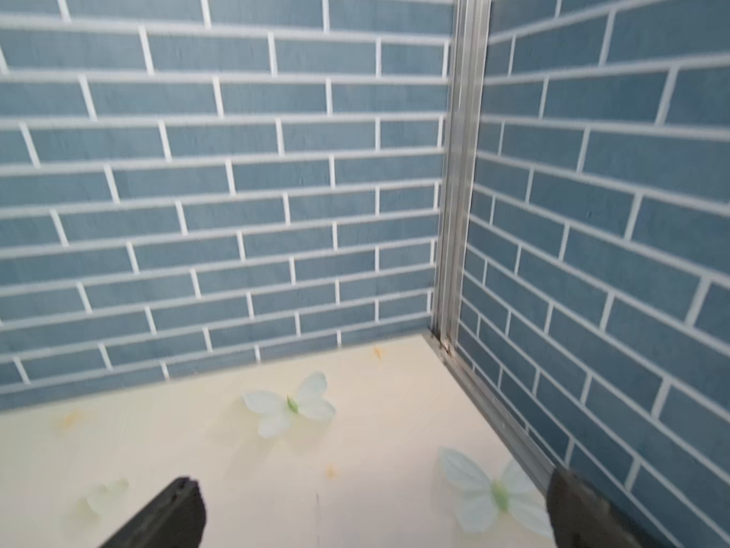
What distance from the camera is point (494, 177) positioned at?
45.4cm

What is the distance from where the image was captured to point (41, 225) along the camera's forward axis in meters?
0.405

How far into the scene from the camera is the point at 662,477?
11.67 inches

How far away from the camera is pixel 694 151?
0.248 meters

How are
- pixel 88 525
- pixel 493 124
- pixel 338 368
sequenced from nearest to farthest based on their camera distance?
1. pixel 88 525
2. pixel 493 124
3. pixel 338 368

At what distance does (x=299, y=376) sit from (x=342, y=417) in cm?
9.7

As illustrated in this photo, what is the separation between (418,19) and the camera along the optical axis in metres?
0.443

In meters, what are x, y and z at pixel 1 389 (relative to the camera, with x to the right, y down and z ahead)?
(-0.456, 0.135, 0.454)

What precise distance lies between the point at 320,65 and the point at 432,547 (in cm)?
47.1

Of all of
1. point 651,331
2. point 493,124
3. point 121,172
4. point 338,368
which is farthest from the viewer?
point 338,368

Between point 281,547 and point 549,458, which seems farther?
point 549,458

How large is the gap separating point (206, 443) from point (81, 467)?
12.4cm

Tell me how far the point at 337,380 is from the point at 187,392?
0.654 feet

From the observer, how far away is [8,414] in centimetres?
44.5

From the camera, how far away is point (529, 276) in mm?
419

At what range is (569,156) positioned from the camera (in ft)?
1.135

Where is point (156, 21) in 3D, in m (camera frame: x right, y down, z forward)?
(-0.209, -0.235, 0.370)

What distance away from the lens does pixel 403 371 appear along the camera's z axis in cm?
51.0

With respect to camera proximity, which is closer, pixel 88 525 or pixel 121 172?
pixel 88 525

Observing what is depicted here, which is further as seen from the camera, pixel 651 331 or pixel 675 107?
pixel 651 331

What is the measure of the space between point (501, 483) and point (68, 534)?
15.64 inches

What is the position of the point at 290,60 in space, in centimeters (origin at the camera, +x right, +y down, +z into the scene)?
(-8.4, -22.4, 41.6)

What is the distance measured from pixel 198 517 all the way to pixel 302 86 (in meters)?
0.428
